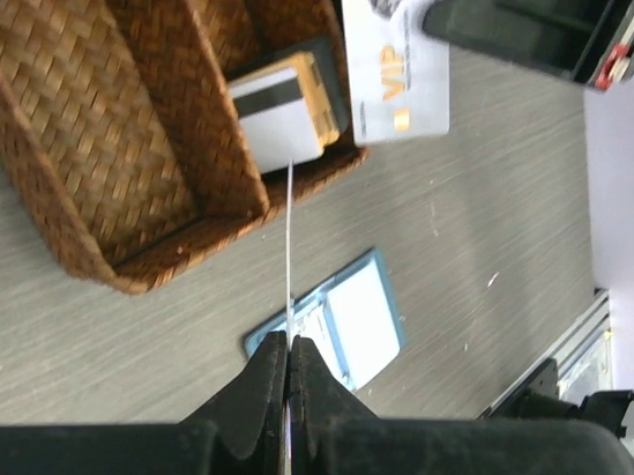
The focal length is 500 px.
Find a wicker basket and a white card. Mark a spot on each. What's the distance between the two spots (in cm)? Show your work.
Wicker basket: at (88, 75), depth ≈ 28.4 cm
White card: at (397, 60), depth ≈ 26.5 cm
Gap in the image plane ≈ 17.3 cm
Depth gap = 28.4 - 26.5 = 1.9 cm
Distance = √(gap in the image plane² + depth gap²) = √(17.3² + 1.9²) = 17.4 cm
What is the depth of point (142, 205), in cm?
31.0
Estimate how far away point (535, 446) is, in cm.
3.3
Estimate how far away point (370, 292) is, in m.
0.440
